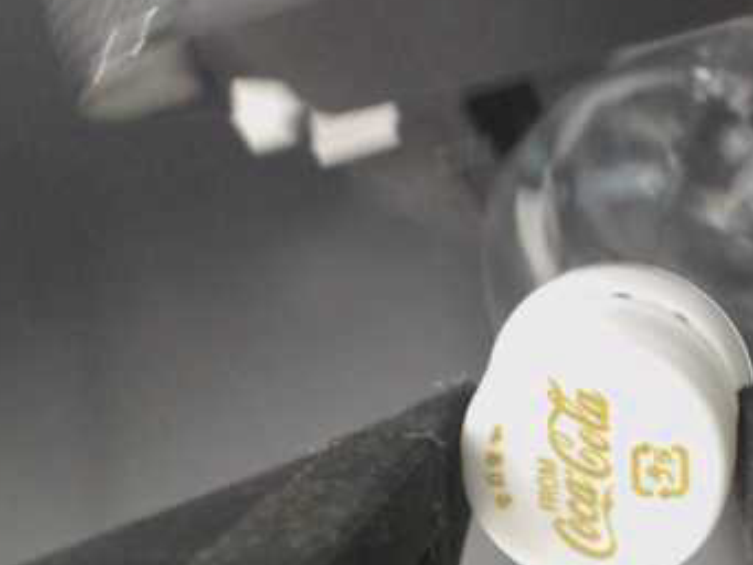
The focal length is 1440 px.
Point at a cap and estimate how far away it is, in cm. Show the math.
Pixel: (603, 457)
Opposite edges: (470, 401), (735, 451)
Span in the image = sqrt((735 - 470)^2 + (451 - 401)^2) = 270 px
Actual span: about 2.9 cm
Depth = focal length * actual span / span in the image = 1440 * 2.9 / 270 = 15.5 cm
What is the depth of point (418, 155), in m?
0.248
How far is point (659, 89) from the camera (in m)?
0.213
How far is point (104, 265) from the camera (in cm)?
38.4
